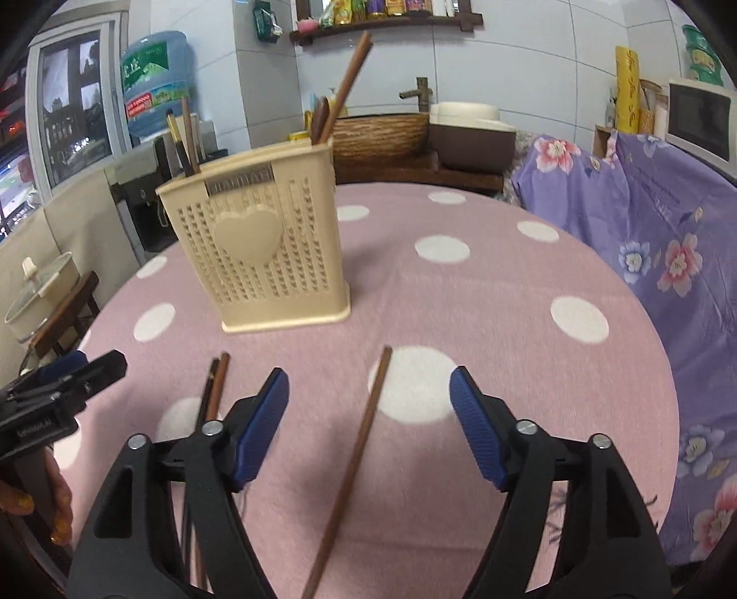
| direct distance the single brown chopstick at pixel 356,455–the point at 448,426 | 6 cm |
| the point at 550,374 minus the single brown chopstick at pixel 356,455 depth | 3 cm |
| the point at 558,245 camera depth | 34 cm |
